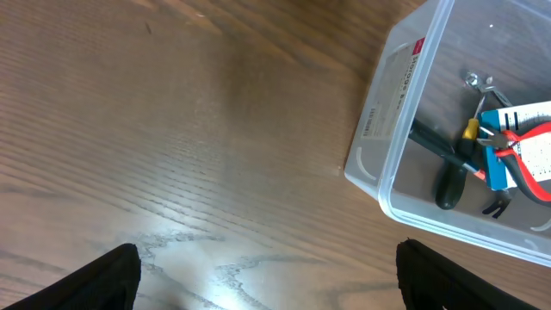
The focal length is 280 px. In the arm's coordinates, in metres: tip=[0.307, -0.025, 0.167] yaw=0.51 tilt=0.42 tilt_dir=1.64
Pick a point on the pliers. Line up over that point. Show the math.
Pliers: pixel (502, 140)
Spot straight below the gripper: (243, 175)
Error right in the picture ≈ 0.231 m
Error up in the picture ≈ 0.037 m
Picture right, in the arm's axes = (cos(yaw), sin(yaw)) = (cos(0.51), sin(0.51)) = (0.873, 0.488)
Picture up, in the arm's axes = (-sin(yaw), cos(yaw)) = (-0.488, 0.873)
Move = error right * picture right + error up * picture up = 0.231 * (0.873, 0.488) + 0.037 * (-0.488, 0.873) = (0.184, 0.145) m
New position = tip + move = (0.307, -0.025) + (0.184, 0.145) = (0.491, 0.120) m
Distance to move = sqrt(0.184^2 + 0.145^2) = 0.234 m
Lined up before the move (within 0.02 m)? 0.234 >= 0.02, so no
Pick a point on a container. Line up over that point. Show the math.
Container: pixel (486, 35)
Spot straight below the gripper: (243, 175)
Error right in the picture ≈ 0.259 m
Error up in the picture ≈ 0.148 m
Picture right, in the arm's axes = (cos(yaw), sin(yaw)) = (cos(0.51), sin(0.51)) = (0.873, 0.488)
Picture up, in the arm's axes = (-sin(yaw), cos(yaw)) = (-0.488, 0.873)
Move = error right * picture right + error up * picture up = 0.259 * (0.873, 0.488) + 0.148 * (-0.488, 0.873) = (0.154, 0.256) m
New position = tip + move = (0.307, -0.025) + (0.154, 0.256) = (0.461, 0.231) m
Distance to move = sqrt(0.154^2 + 0.256^2) = 0.299 m
Lined up before the move (within 0.02 m)? 0.299 >= 0.02, so no
